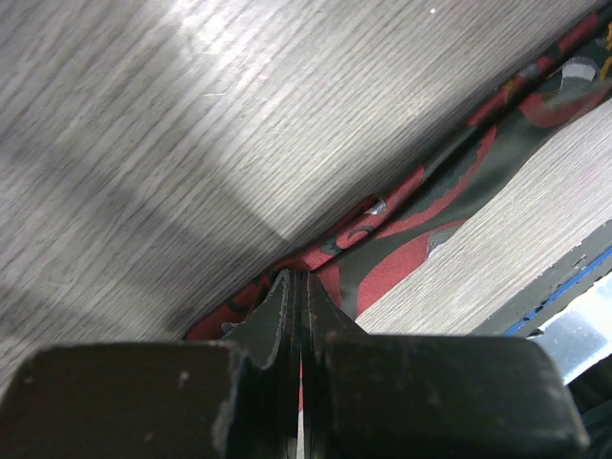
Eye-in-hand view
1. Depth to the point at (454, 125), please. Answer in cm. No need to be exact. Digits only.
15
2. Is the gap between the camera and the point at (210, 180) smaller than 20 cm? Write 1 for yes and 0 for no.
1
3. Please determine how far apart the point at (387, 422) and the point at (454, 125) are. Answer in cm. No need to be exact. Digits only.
14
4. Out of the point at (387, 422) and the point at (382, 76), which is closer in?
point at (387, 422)
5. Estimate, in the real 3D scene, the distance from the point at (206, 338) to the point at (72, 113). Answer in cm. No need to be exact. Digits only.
10
